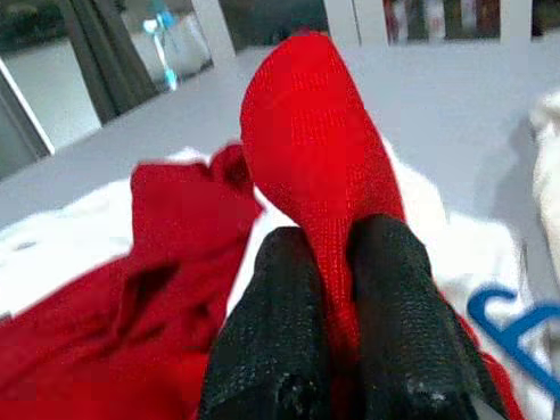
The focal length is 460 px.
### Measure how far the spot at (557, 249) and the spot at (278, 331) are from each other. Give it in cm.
about 24.8 centimeters

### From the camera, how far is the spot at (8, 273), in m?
about 0.435 meters

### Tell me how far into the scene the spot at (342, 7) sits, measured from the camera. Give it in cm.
about 104.9 centimeters

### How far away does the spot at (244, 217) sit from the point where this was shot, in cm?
about 33.3 centimeters

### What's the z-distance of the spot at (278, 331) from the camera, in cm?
about 6.3 centimeters

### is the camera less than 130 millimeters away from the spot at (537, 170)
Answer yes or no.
no

